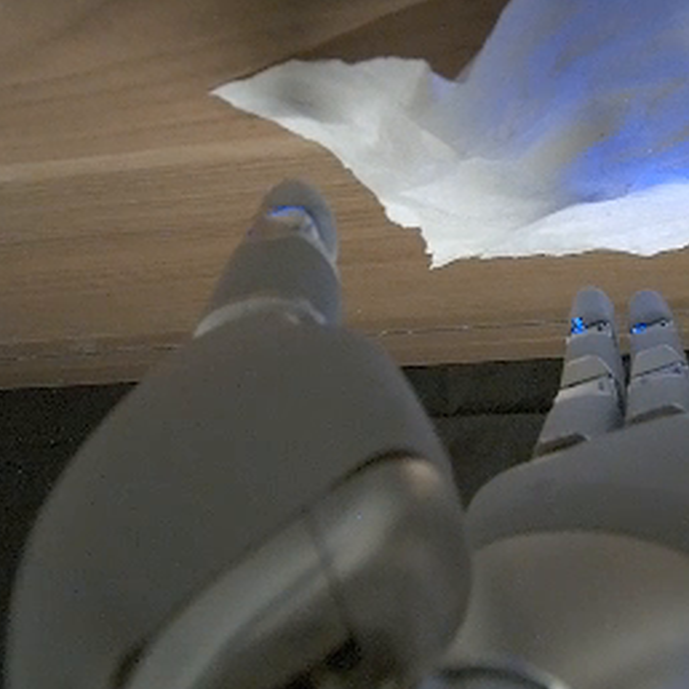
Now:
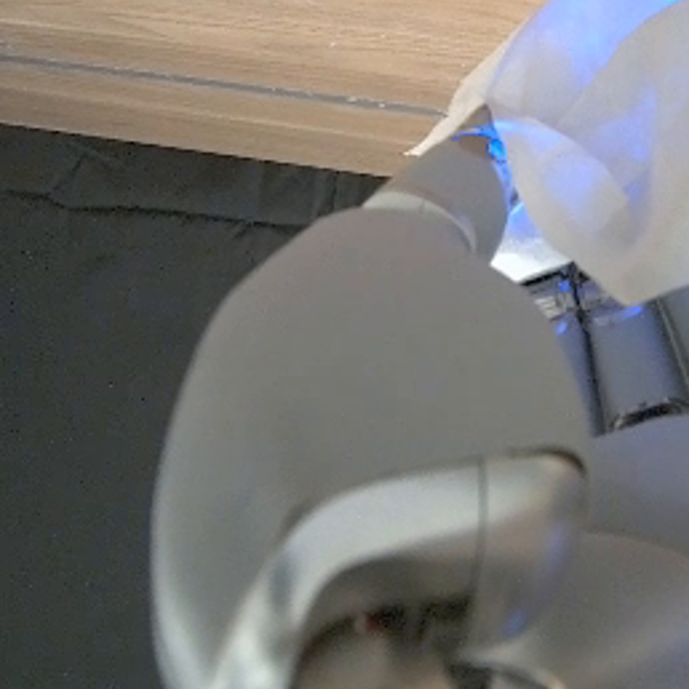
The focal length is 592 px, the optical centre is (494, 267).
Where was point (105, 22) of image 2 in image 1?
[168, 328]
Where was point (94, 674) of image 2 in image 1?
out of view
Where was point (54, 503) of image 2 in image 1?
out of view
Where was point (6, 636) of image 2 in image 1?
out of view
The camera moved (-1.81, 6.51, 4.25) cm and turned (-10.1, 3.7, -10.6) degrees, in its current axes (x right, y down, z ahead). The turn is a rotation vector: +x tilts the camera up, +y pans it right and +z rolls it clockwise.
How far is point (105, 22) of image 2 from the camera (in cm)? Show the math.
Same point in image 1: (168, 328)
Lens distortion: small, but non-square pixels can throw off triangulation
Estimated depth ~ 39.5 cm
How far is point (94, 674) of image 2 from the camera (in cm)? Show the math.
Same point in image 1: out of view, so can't triangulate
Estimated depth ~ 87.7 cm
